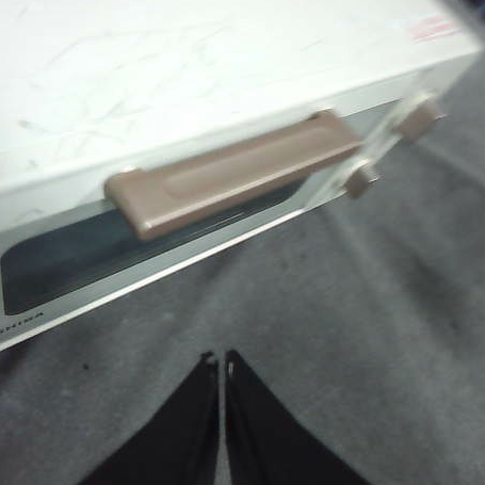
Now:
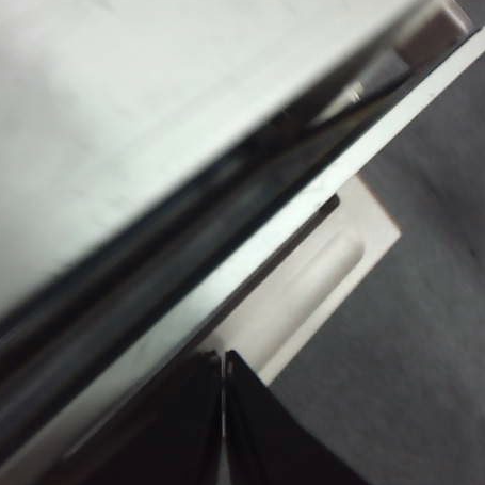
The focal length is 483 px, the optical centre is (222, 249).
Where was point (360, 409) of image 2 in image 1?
[345, 425]
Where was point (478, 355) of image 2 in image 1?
[453, 409]
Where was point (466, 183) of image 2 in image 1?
[451, 272]
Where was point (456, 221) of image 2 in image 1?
[441, 298]
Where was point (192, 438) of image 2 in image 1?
on the gripper
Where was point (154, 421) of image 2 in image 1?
on the gripper
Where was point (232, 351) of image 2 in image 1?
on the gripper
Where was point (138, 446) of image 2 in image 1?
on the gripper
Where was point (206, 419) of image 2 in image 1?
on the gripper
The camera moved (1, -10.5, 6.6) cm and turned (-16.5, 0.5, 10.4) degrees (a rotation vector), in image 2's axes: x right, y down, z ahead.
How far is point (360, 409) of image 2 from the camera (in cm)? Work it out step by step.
In image 1: (345, 425)
Lens distortion: small
With the camera's turn undone = (345, 425) rotated by (16.5, -0.5, -10.4) degrees = (350, 256)
Parallax in y = 256 - 409 = -153 px
Pixels from centre = 256 - 249 = 7 px
Depth = (focal length × move down - pixels from centre × move ahead) / parallax = (483 × (-10.5) - 7 × 6.6) / (-153) = (-5071.5 - 46.2) / (-153) = -5117.7 / (-153) = 33.4 cm
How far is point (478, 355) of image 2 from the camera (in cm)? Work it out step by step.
In image 1: (453, 409)
Lens distortion: small
With the camera's turn undone = (453, 409) rotated by (16.5, -0.5, -10.4) degrees = (451, 223)
Parallax in y = 223 - 355 = -132 px
Pixels from centre = 223 - 249 = -26 px
Depth = (focal length × move down - pixels from centre × move ahead) / parallax = (483 × (-10.5) - (-26) × 6.6) / (-132) = (-5071.5 - (-171.6)) / (-132) = -4899.9 / (-132) = 37.1 cm
